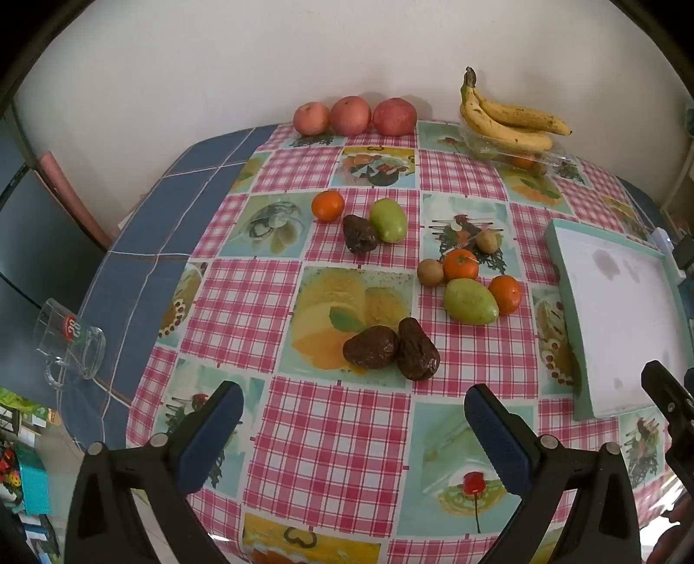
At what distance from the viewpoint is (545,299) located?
0.231 meters

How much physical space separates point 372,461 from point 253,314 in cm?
18.0

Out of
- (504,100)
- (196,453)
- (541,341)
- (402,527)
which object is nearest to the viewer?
(196,453)

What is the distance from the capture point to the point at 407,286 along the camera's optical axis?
0.839ft

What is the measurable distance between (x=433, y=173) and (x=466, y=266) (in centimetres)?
18.2

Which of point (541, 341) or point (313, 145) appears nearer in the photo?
point (541, 341)

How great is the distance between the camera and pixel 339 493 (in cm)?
17.1

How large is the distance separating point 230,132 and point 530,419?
767 millimetres

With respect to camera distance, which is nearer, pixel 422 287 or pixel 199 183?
pixel 422 287

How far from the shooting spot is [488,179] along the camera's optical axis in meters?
0.315

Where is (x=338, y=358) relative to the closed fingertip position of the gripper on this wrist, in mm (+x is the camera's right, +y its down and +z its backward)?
(-11, 12, -99)

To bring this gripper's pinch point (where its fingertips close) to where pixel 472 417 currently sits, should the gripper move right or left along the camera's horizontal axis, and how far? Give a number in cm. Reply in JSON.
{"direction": "right", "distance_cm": 4.8}

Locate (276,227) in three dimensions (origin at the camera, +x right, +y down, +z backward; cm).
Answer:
(-9.3, -9.7, -31.4)

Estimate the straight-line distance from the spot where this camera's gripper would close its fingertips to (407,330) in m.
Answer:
0.095

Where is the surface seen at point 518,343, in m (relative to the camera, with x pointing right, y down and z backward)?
(0.157, 0.037, -0.215)

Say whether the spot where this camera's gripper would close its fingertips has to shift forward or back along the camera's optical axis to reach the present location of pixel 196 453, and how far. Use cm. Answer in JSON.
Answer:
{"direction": "back", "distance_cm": 6.8}

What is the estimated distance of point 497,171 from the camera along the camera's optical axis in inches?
12.95

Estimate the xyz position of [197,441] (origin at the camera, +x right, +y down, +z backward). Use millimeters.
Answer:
(-48, 42, -64)

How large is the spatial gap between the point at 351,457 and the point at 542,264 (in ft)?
0.943

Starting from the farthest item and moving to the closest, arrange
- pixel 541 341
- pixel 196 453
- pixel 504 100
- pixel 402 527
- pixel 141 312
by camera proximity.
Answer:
1. pixel 504 100
2. pixel 141 312
3. pixel 541 341
4. pixel 402 527
5. pixel 196 453

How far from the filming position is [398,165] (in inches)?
13.60

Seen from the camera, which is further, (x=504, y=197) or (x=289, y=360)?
(x=504, y=197)

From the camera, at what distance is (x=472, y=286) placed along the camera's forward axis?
0.211 meters

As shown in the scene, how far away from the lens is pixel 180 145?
0.527 metres

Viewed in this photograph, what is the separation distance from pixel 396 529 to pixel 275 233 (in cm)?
33.2

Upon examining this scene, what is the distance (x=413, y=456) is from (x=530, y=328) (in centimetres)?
16.5

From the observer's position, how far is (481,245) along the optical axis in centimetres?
25.6
